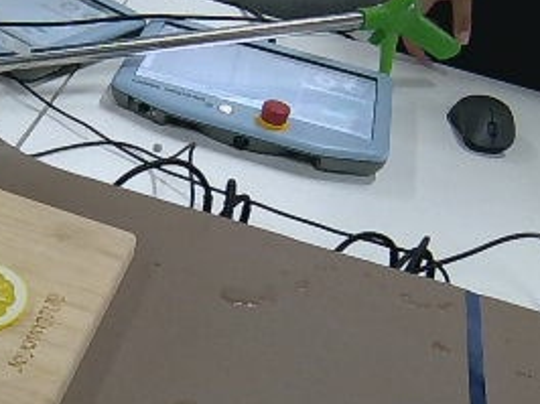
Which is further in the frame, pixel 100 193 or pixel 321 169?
pixel 321 169

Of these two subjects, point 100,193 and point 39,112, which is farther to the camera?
point 39,112

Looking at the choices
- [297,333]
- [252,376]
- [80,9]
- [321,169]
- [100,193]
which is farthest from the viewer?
[80,9]

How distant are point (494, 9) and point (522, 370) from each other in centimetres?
80.5

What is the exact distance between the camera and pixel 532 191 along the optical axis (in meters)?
1.088

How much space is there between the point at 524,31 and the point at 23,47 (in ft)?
2.282

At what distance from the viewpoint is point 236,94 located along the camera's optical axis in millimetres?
1031

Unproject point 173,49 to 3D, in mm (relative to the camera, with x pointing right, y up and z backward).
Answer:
(-110, 172, -1082)

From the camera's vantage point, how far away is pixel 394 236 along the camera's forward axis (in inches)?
36.65

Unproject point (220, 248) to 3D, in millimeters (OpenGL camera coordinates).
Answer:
(-34, -32, -648)

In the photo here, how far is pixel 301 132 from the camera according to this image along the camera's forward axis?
3.258 feet

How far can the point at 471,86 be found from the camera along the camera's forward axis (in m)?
1.301

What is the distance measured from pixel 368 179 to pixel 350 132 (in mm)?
54

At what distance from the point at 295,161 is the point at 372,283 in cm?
35.0

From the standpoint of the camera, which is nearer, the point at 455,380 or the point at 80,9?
the point at 455,380

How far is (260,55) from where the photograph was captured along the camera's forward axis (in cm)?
113.1

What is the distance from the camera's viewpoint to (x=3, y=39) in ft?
3.239

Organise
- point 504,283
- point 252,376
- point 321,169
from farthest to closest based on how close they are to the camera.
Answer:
point 321,169
point 504,283
point 252,376

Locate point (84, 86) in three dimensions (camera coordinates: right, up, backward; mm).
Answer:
(-201, 126, -1015)

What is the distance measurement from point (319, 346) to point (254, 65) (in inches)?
22.46

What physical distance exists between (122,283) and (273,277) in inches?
4.21

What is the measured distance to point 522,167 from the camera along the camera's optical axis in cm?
113.2

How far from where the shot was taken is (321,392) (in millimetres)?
555
